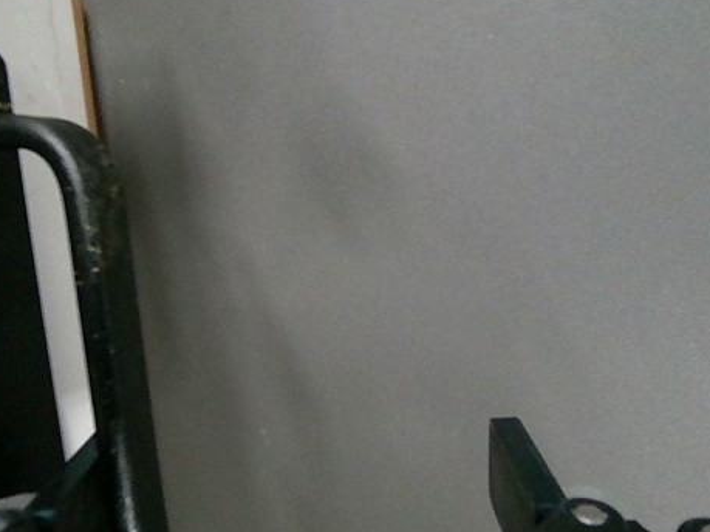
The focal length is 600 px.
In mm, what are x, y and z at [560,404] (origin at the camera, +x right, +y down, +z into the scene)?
(92, 62, 271)

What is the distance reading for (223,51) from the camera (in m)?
0.27

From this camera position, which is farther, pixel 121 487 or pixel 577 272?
pixel 577 272

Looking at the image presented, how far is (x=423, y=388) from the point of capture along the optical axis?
281mm

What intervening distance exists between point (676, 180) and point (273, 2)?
0.19 meters

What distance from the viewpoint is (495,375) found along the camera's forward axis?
0.27 m

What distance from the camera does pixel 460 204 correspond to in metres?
0.26

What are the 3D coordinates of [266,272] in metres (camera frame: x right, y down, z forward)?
(-0.042, 0.003, 0.286)

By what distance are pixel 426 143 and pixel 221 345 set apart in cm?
13.9

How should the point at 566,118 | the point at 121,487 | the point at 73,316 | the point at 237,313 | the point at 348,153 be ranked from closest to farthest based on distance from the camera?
1. the point at 121,487
2. the point at 73,316
3. the point at 566,118
4. the point at 348,153
5. the point at 237,313

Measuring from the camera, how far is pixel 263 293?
0.29m

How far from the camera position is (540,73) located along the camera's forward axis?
247 millimetres

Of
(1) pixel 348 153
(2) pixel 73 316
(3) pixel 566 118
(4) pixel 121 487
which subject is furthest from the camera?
(1) pixel 348 153

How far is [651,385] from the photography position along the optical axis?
0.26 metres

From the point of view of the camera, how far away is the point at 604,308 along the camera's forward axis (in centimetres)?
26.0

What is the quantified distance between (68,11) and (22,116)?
178 mm

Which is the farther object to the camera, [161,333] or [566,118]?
[161,333]

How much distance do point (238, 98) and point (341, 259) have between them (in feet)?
0.29

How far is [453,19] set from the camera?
250mm

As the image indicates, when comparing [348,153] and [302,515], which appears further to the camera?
[302,515]

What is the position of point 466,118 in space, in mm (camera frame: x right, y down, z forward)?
(48, -64, 256)

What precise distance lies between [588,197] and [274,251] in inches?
5.59

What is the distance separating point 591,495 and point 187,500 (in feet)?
0.65
